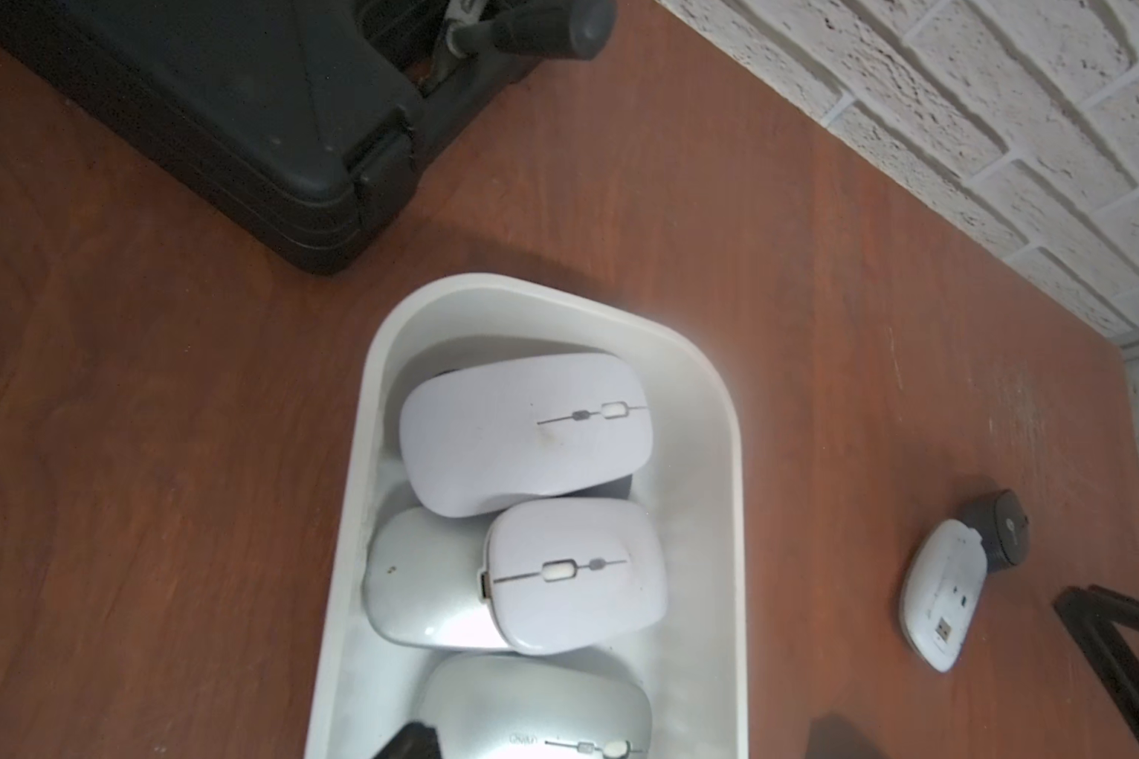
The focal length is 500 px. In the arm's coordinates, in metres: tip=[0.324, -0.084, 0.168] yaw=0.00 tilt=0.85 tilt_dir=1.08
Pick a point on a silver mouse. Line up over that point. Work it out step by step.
Silver mouse: pixel (537, 734)
Where the gripper would land: (476, 655)
Offset right in the picture ≈ 0.026 m
Offset up in the picture ≈ -0.030 m
Picture right, in the arm's axes = (cos(yaw), sin(yaw)) = (cos(0.00), sin(0.00)) = (1.000, 0.000)
Picture up, in the arm's axes = (-sin(yaw), cos(yaw)) = (0.000, 1.000)
Move = offset right × picture right + offset up × picture up = 0.026 × (1.000, 0.000) + (-0.030) × (0.000, 1.000) = (0.026, -0.030) m
New position = tip + move = (0.324, -0.084) + (0.026, -0.030) = (0.350, -0.114) m
Distance to move = √(0.026² + (-0.030)²) = 0.040 m
Lined up before moving (within 0.02 m)? 0.040 ≥ 0.02, so no
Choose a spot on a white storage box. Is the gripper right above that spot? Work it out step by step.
White storage box: pixel (734, 485)
Where the gripper would land: (476, 655)
Offset right in the picture ≈ 0.104 m
Offset up in the picture ≈ 0.069 m
Picture right, in the arm's axes = (cos(yaw), sin(yaw)) = (cos(0.00), sin(0.00)) = (1.000, 0.000)
Picture up, in the arm's axes = (-sin(yaw), cos(yaw)) = (0.000, 1.000)
Move = offset right × picture right + offset up × picture up = 0.104 × (1.000, 0.000) + 0.069 × (0.000, 1.000) = (0.104, 0.069) m
New position = tip + move = (0.324, -0.084) + (0.104, 0.069) = (0.428, -0.015) m
Distance to move = √(0.104² + 0.069²) = 0.125 m
Lined up (within 0.02 m)? 0.125 ≥ 0.02, so no
